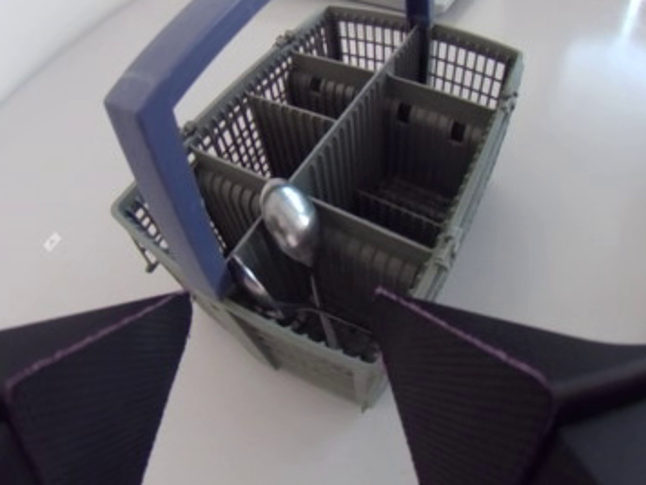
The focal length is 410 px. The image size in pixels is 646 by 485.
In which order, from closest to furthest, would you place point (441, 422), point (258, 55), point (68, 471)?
1. point (68, 471)
2. point (441, 422)
3. point (258, 55)

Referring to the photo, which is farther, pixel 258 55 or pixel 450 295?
pixel 258 55

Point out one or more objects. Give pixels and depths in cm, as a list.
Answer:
- spoon (291, 226): 17.8 cm

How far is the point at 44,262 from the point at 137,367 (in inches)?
12.99

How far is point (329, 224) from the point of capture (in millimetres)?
193

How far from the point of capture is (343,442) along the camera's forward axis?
0.230 metres

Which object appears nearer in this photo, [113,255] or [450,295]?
[450,295]

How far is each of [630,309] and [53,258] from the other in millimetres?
487

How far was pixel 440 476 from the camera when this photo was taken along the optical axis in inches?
2.73

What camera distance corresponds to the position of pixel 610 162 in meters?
0.315

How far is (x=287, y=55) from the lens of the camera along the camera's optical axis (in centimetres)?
25.9

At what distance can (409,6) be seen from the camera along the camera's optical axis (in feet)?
0.768

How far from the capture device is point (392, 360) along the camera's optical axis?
96mm

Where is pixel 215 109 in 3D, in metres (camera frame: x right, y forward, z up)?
(-0.062, 0.222, 0.076)

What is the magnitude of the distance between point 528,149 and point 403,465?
277 mm

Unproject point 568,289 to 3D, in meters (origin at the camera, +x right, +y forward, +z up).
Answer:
(0.181, 0.262, -0.038)

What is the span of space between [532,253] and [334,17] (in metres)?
0.228

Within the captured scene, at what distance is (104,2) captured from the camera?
0.572 meters
